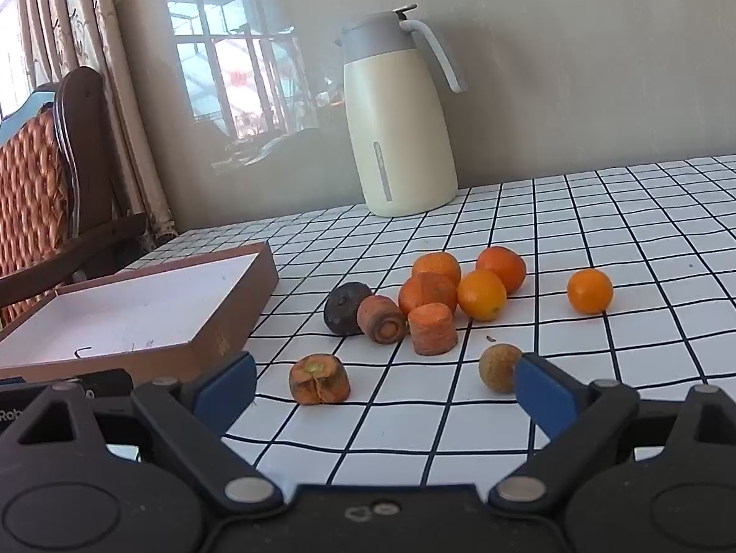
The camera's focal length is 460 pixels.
Question: What is the distance between the camera and the small brownish fruit at pixel (317, 380)? Measure in centimeters. Answer in a sentence.
Answer: The camera is separated from the small brownish fruit at pixel (317, 380) by 25.8 cm.

Question: Before I do anything, I need to know how wide the small brownish fruit at pixel (317, 380) is. Measure in centimeters. Answer in a sentence.
Answer: In reality, the small brownish fruit at pixel (317, 380) is 3.5 cm wide.

Question: Judging from the image, how far is the small brownish fruit at pixel (317, 380) from the dark round fruit at pixel (344, 299)? Measure in centimeters. Answer in a sentence.
Answer: distance from the small brownish fruit at pixel (317, 380) to the dark round fruit at pixel (344, 299) is roughly 9.3 cm

